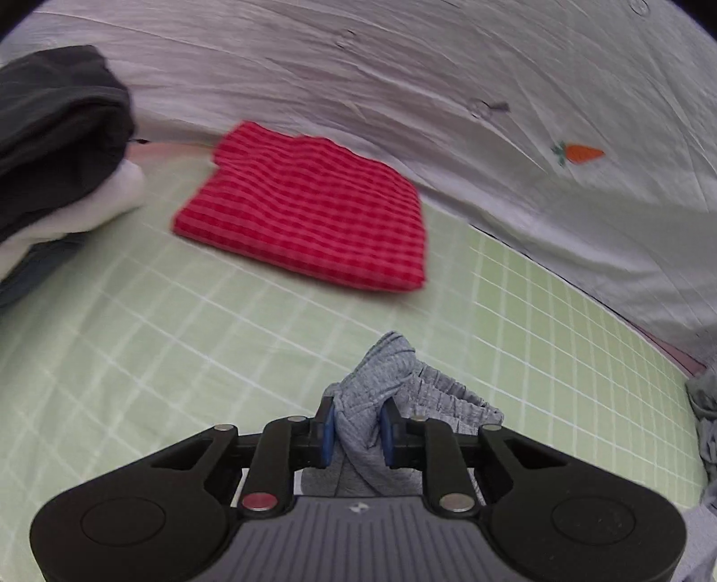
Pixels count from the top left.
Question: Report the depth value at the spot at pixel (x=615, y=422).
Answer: 34.3 cm.

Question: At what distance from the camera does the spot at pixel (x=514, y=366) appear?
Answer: Its depth is about 34.5 cm.

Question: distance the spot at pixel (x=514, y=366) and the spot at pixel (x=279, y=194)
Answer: Just about 32.4 cm.

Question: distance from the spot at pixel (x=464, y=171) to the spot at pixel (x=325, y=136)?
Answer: It's about 18.7 cm.

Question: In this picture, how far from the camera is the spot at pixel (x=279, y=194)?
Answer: Close to 34.9 cm.

